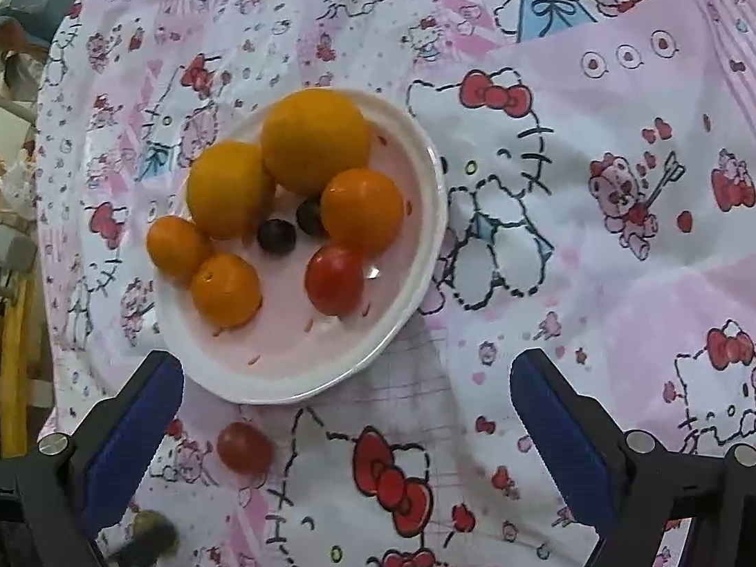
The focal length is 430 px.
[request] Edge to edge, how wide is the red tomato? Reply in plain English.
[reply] The red tomato is roughly 3.0 cm across.
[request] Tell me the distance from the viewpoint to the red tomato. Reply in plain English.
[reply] Along the camera's viewing axis, the red tomato is 20.7 cm out.
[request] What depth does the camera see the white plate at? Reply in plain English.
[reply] Measured from the camera, the white plate is 21.3 cm away.
